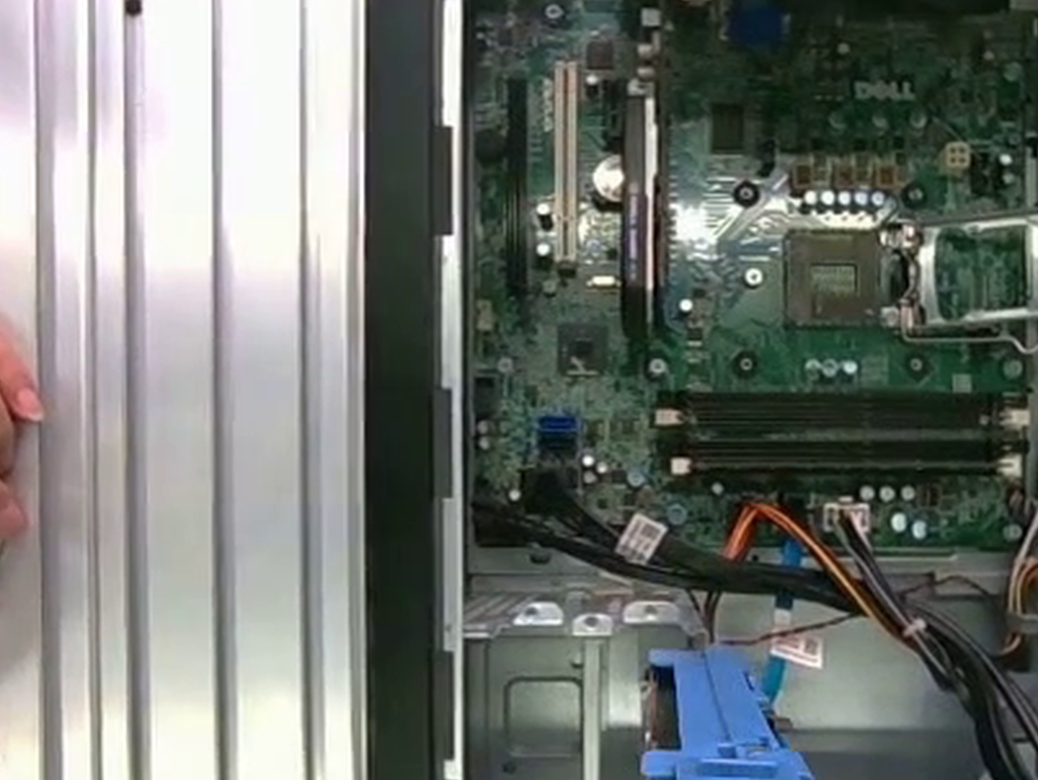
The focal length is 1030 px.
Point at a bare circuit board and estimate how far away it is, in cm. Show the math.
Pixel: (750, 251)
Edge pixels: (738, 496), (764, 42)
Apparent span = √((764 - 738)² + (496 - 42)²) = 455 px
Real span ≈ 20.1 cm
Distance from the camera = focal length · real span / apparent span = 1030 · 20.1 / 455 = 45.5 cm
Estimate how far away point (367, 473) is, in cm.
29.2
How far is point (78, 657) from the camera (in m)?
0.465
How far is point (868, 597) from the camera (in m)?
0.398
